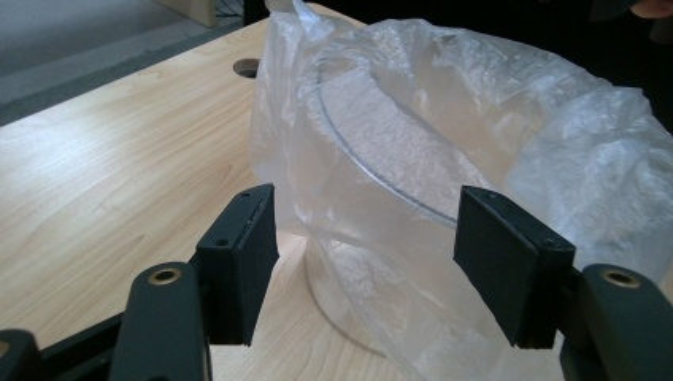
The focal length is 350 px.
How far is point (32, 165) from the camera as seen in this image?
289 mm

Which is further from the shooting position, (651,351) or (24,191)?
(24,191)

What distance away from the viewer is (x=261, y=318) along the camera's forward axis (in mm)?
237

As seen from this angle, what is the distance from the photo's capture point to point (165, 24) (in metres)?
1.740

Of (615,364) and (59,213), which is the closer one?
(615,364)

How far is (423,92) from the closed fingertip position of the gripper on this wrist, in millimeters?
155

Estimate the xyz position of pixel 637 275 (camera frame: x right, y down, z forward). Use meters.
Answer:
(0.056, 0.016, 0.064)

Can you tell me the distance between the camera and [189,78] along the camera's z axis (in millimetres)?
407

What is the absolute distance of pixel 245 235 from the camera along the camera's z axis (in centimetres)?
7.5

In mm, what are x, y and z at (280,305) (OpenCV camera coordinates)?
(-40, 82, 245)

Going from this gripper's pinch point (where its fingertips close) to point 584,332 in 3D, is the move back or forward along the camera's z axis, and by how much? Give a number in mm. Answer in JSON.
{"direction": "back", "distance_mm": 50}

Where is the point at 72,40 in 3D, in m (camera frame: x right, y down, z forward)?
(-1.171, -0.666, 1.514)

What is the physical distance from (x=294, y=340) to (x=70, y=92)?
4.974ft

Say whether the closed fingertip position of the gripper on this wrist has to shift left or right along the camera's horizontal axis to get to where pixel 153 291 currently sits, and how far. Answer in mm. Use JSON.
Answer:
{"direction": "left", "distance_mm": 43}

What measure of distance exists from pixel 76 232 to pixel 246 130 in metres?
0.174

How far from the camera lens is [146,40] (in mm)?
1616

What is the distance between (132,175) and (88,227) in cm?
5.8

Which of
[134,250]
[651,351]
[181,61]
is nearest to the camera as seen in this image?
[651,351]

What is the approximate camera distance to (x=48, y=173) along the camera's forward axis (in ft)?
0.941

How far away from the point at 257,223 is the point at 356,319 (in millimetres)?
187

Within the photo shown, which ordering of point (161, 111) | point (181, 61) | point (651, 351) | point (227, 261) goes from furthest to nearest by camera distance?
point (181, 61) → point (161, 111) → point (227, 261) → point (651, 351)

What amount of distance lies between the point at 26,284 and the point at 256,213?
0.239 metres

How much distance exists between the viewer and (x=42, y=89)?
4.205 ft

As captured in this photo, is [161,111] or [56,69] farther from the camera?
[56,69]

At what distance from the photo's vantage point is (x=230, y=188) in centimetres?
30.8

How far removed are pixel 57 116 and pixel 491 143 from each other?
390mm

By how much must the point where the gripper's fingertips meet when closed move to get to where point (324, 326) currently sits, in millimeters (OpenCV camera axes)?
(-18, 87, 127)
